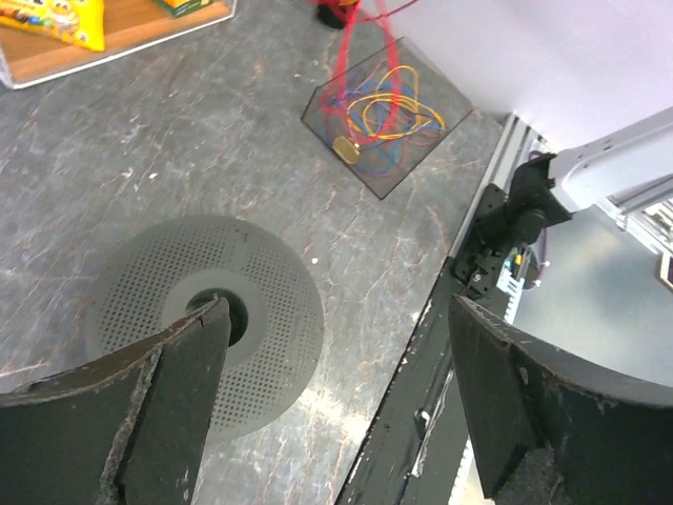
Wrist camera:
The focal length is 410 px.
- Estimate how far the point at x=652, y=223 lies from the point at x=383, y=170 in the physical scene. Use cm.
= 62.2
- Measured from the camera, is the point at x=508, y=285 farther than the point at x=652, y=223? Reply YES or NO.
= NO.
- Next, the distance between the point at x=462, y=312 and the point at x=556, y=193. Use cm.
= 41.7
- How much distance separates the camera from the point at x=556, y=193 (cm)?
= 47.8
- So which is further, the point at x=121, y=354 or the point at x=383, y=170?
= point at x=383, y=170
